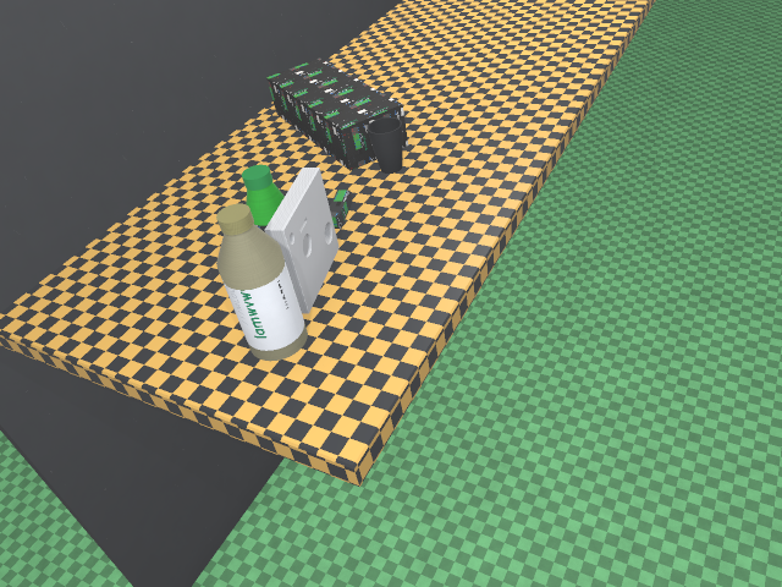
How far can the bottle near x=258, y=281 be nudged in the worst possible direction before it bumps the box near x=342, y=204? Roughly 16.3 cm.
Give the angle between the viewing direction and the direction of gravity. Roughly 50°.
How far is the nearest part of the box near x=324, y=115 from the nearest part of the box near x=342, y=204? Roughly 7.8 cm.
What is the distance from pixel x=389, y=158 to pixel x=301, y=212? Roughly 24.6 cm.
